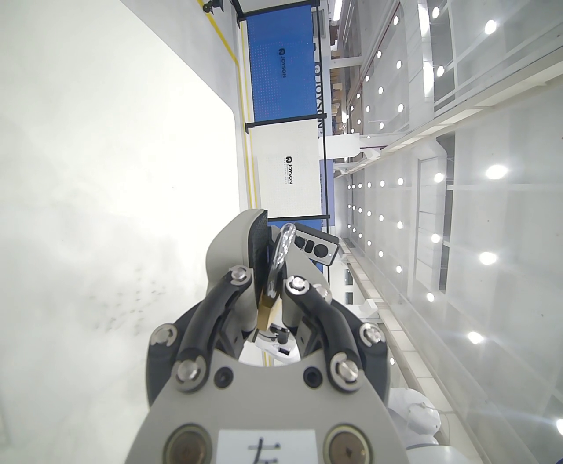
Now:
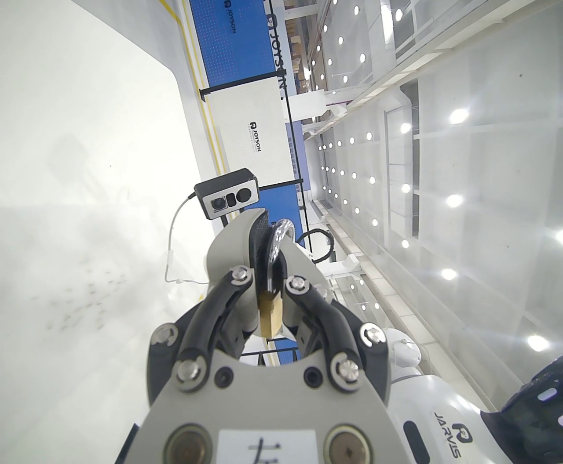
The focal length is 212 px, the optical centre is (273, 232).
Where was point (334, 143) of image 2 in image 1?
[363, 184]
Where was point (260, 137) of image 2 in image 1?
[294, 171]
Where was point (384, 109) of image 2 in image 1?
[418, 157]
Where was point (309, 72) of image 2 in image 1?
[347, 116]
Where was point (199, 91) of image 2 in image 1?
[245, 124]
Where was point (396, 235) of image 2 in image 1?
[420, 286]
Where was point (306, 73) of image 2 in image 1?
[344, 117]
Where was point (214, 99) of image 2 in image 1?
[257, 133]
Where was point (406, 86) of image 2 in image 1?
[442, 138]
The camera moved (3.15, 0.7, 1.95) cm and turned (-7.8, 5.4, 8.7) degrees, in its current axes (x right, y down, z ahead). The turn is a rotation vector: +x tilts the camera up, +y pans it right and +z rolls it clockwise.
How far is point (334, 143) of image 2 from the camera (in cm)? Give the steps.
Match in image 1: (363, 184)
Lens distortion: small
Corrected for the turn = (363, 184) rotated by (7.8, -5.4, -8.7) degrees = (333, 143)
Disparity in x = 333 - 334 = -1 px, too small to triangulate
Depth by eye: about 809.6 cm
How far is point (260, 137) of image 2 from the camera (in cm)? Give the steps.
Match in image 1: (294, 171)
Lens distortion: small
Corrected for the turn = (294, 171) rotated by (7.8, -5.4, -8.7) degrees = (262, 137)
Disparity in x = 262 - 260 = 2 px, too small to triangulate
Depth by eye: about 299.9 cm
